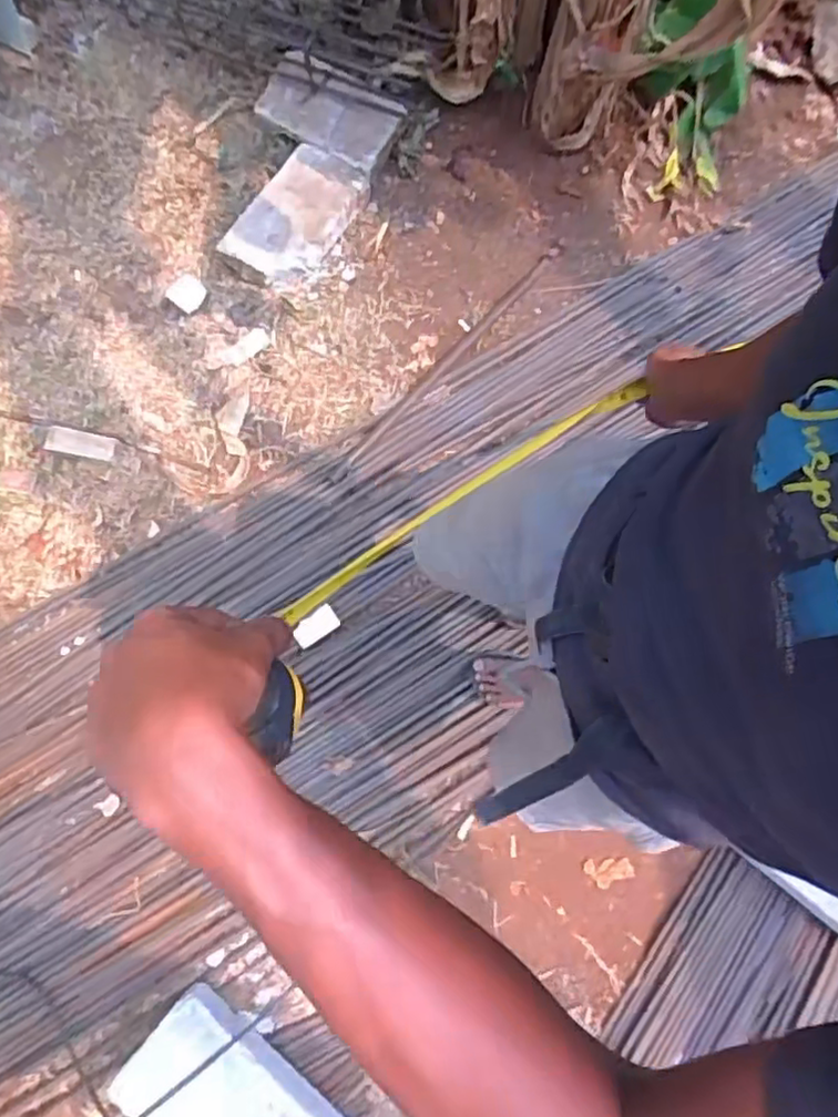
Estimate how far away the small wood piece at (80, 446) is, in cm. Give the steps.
Endpoints: (45, 436), (114, 452)
Real span ≈ 16.3 cm
Span in the image = √((114 − 45)² + (452 − 436)²) = 71 px
Focal length ≈ 710 px
Depth = focal length × real span / span in the image = 710 × 16.3 / 71 = 163.0 cm
